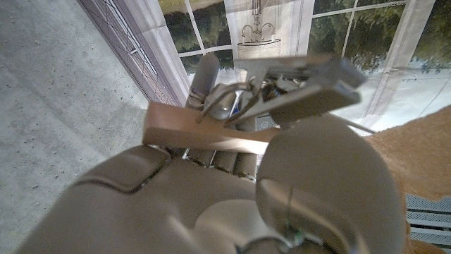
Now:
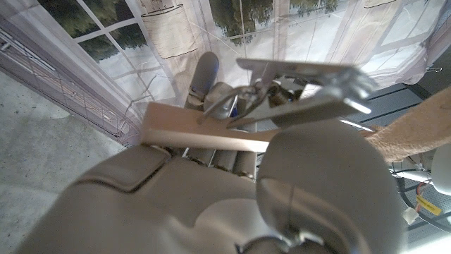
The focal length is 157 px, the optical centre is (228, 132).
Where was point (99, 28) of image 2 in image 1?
[199, 48]
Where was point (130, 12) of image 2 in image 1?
[229, 39]
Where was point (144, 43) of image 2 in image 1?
[231, 67]
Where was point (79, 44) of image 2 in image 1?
[181, 58]
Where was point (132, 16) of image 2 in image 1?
[230, 43]
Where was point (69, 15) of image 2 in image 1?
[182, 36]
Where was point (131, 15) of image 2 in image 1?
[229, 42]
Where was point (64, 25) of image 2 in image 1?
[176, 43]
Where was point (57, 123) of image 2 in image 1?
[141, 112]
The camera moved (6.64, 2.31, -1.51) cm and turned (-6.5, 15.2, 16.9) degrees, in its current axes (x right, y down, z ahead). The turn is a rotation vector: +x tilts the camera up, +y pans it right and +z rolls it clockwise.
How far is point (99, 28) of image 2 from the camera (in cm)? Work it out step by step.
Match in image 1: (199, 48)
Lens distortion: small, but non-square pixels can throw off triangulation
Depth by eye ≈ 39.5 cm
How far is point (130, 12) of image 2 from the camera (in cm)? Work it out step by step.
Match in image 1: (229, 39)
Lens distortion: small, but non-square pixels can throw off triangulation
Depth by eye ≈ 38.3 cm
